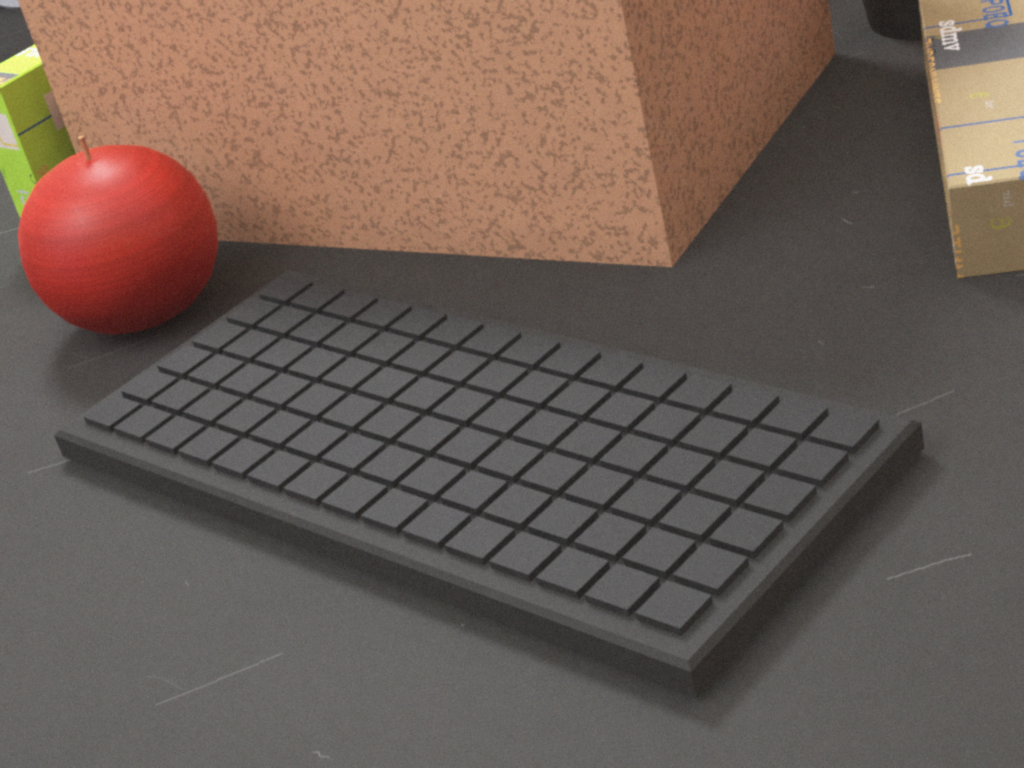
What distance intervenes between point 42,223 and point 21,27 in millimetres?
488

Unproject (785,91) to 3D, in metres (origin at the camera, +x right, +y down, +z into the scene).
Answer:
(0.123, -0.132, 0.816)

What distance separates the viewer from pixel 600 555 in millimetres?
556

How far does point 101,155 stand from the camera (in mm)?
753

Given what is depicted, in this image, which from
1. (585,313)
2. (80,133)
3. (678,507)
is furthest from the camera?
(80,133)

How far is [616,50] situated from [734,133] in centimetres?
10.6

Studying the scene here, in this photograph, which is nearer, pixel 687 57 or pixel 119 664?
pixel 119 664

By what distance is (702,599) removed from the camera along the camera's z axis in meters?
0.524

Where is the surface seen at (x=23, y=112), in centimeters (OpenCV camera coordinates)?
(-22.6, -12.5, 83.8)

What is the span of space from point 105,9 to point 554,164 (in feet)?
0.717

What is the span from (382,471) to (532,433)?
0.053 m

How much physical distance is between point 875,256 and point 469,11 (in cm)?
18.3

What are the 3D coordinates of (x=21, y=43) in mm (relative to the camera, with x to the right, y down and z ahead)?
(-311, -216, 1152)

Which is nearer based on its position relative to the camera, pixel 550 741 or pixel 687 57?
pixel 550 741

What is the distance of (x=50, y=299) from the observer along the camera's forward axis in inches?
29.60

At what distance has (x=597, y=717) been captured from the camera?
51.7cm

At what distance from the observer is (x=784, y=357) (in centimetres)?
65.4

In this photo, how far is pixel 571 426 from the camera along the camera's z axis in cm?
61.6

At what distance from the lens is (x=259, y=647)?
0.578m

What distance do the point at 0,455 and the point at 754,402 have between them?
0.306 meters

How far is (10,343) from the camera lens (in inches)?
31.43

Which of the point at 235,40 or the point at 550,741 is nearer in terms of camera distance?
the point at 550,741

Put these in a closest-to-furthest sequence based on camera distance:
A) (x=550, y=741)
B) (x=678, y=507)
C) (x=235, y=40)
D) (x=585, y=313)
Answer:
(x=550, y=741) → (x=678, y=507) → (x=585, y=313) → (x=235, y=40)
